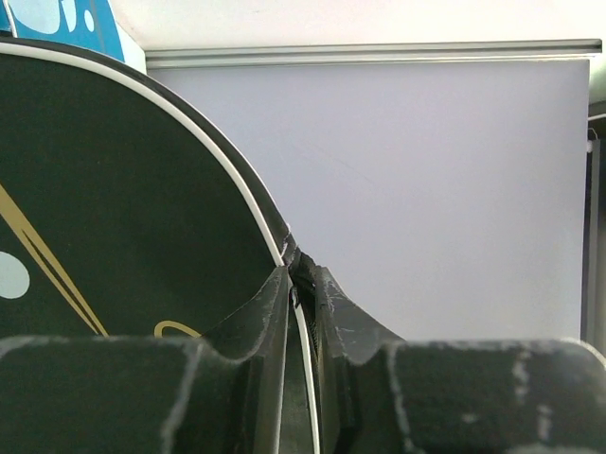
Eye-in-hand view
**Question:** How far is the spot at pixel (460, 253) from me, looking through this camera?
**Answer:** About 803 millimetres.

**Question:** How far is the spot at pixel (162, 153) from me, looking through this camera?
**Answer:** About 144 millimetres.

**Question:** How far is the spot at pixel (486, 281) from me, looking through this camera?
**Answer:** About 810 millimetres.

